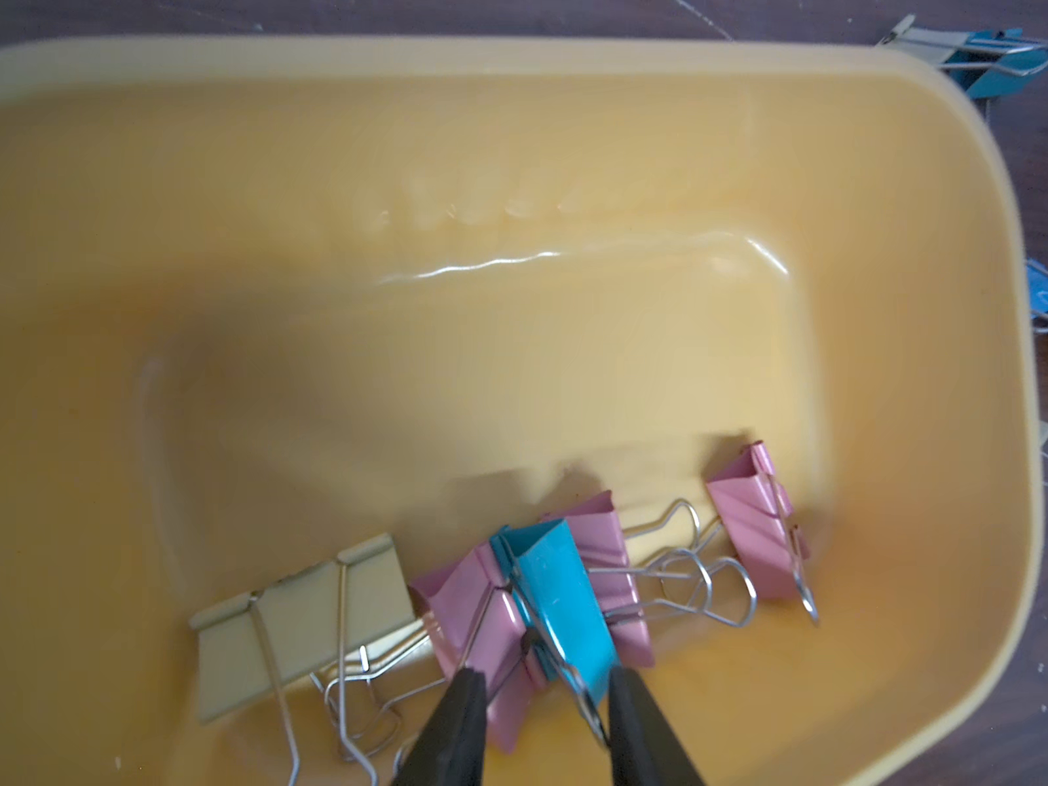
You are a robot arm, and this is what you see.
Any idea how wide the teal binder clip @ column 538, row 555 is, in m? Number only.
0.021

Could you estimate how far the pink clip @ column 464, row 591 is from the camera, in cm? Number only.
12.8

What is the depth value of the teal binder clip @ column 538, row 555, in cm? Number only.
12.8

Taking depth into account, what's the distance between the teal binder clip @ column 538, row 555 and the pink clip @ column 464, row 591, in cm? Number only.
2.4

